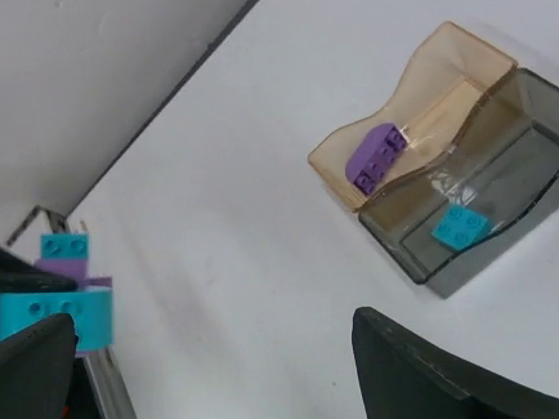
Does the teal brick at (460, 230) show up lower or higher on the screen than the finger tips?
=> Higher.
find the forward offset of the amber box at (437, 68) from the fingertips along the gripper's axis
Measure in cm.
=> About 32.5 cm.
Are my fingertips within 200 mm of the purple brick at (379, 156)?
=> No.
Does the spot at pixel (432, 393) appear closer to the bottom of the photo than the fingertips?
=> Yes.
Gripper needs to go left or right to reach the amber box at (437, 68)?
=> Right.
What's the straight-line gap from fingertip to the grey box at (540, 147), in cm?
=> About 36.7 cm.
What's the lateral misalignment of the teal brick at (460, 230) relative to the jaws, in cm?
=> Right by 18.6 cm.
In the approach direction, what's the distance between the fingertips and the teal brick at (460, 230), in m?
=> About 0.188 m.
